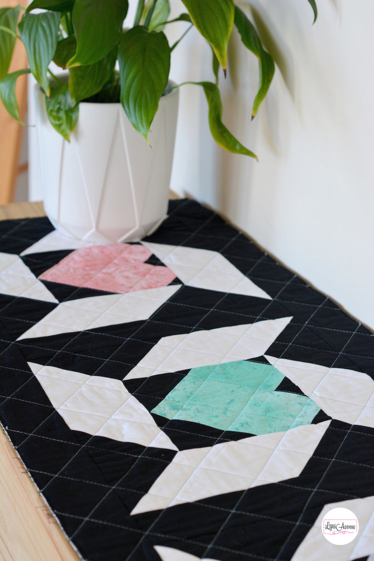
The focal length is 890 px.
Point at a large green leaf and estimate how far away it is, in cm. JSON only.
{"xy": [143, 75], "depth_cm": 94.9}
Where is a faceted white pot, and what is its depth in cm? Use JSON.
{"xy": [107, 171], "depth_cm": 107.3}
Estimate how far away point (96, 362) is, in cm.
90.2
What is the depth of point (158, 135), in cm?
107.5
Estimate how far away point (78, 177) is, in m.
1.081
